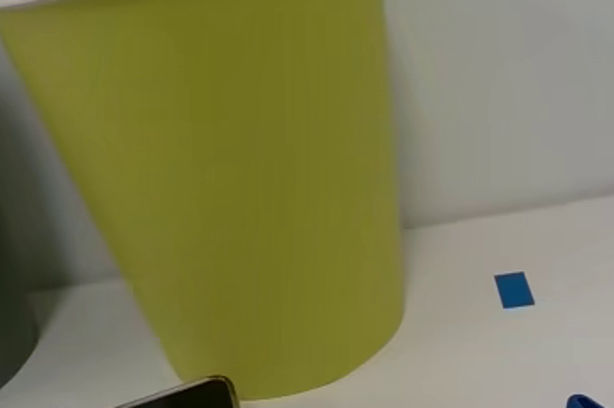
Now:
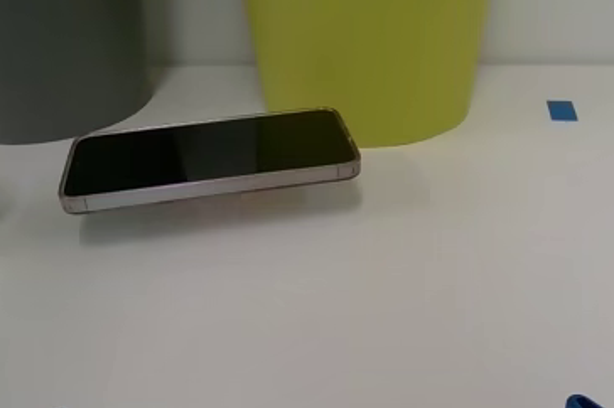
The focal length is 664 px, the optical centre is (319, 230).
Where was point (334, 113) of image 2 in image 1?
[228, 386]
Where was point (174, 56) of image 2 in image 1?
[64, 273]
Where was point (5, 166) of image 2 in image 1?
out of view
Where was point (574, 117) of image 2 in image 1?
[529, 299]
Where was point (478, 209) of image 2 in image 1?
out of view
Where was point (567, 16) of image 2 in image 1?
[498, 161]
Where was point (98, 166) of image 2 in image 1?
out of view
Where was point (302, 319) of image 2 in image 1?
out of view
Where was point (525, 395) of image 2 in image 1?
out of view
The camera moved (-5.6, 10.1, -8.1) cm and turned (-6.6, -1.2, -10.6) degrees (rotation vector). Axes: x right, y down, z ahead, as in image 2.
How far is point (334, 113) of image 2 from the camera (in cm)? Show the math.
In image 1: (228, 386)
Lens distortion: small
Corrected for the turn = (228, 386) rotated by (6.6, 1.2, 10.6) degrees = (224, 290)
Disparity in y = 290 − 113 = 177 px
Pixels from centre = 290 − 230 = 60 px
Depth = (focal length × move down − pixels from centre × move ahead) / disparity = (664 × 10.1 − 60 × (-8.1)) / 177 = (6706.4 − (-486)) / 177 = 7192.4 / 177 = 40.6 cm
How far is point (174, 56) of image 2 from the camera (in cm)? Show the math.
In image 1: (64, 273)
Lens distortion: small
Corrected for the turn = (64, 273) rotated by (6.6, 1.2, 10.6) degrees = (82, 151)
Disparity in y = 151 − 56 = 95 px
Pixels from centre = 151 − 230 = -79 px
Depth = (focal length × move down − pixels from centre × move ahead) / disparity = (664 × 10.1 − (-79) × (-8.1)) / 95 = (6706.4 − 639.9) / 95 = 6066.5 / 95 = 63.9 cm
